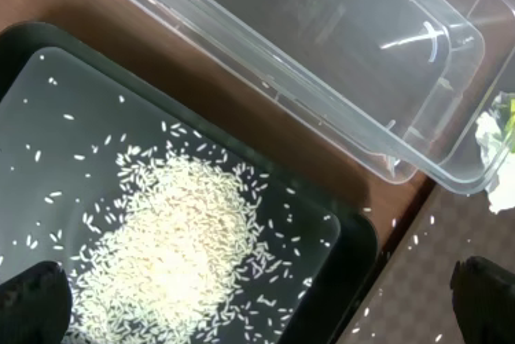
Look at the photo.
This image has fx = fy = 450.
Aligning the TCP with the rice requires a shift to the left.
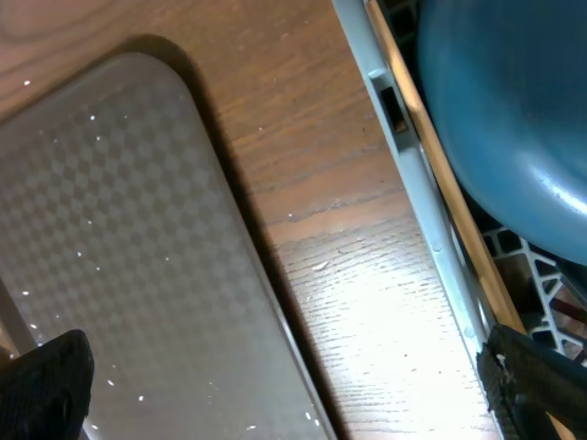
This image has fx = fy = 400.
Aligning the TCP with the dish at <553, 136> requires a shift to the right.
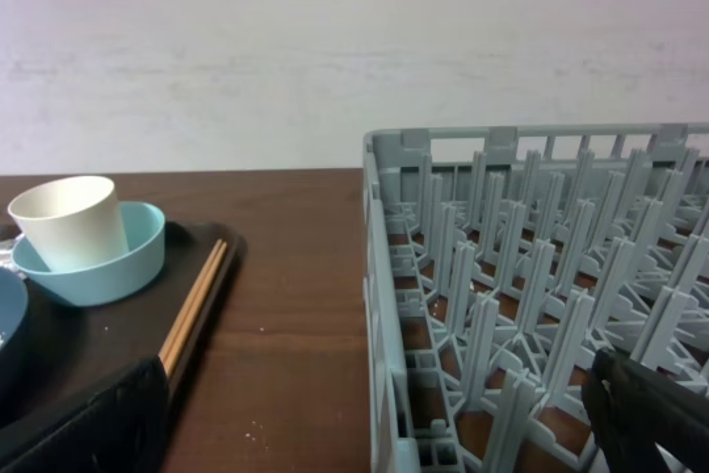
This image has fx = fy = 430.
Aligning the TCP with the white cup at <68, 217> requires a shift to the left.
